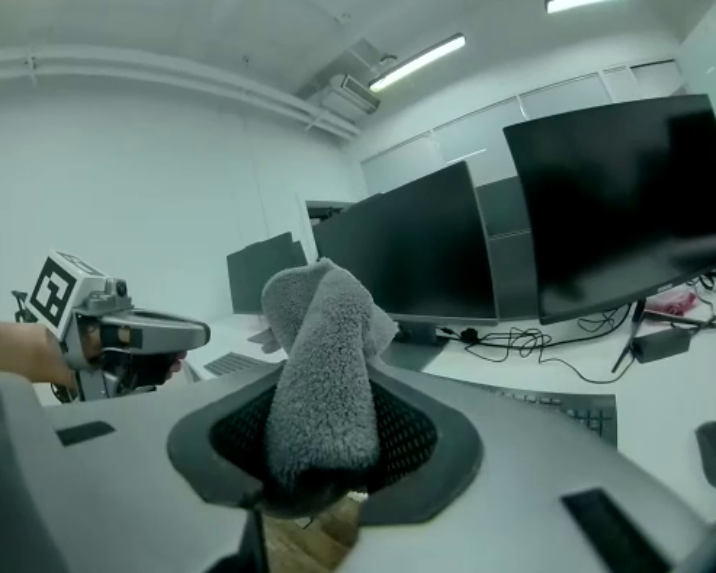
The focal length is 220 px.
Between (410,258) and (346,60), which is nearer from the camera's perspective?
(410,258)

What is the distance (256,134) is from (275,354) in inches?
92.67

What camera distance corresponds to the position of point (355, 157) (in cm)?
322.3

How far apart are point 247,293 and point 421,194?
2.903 ft

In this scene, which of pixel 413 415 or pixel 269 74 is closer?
pixel 413 415

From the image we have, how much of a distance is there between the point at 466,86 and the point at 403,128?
3.483ft

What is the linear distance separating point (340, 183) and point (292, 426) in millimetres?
3362

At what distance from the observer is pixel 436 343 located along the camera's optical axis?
61.1cm

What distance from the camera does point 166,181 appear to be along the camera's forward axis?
120.1cm

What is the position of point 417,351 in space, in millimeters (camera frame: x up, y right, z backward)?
(-179, 165, -608)

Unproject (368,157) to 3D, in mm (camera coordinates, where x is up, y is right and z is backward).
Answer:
(2011, 206, -3112)

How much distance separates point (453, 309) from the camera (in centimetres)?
47.2

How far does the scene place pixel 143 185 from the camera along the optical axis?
105.9 cm

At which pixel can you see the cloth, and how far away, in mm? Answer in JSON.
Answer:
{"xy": [320, 351], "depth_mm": 88}

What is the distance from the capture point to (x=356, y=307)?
0.340ft

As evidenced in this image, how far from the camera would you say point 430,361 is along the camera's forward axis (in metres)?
0.55

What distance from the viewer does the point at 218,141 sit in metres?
1.55

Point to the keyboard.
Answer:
[571,409]

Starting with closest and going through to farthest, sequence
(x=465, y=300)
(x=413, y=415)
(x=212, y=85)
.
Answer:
1. (x=413, y=415)
2. (x=465, y=300)
3. (x=212, y=85)
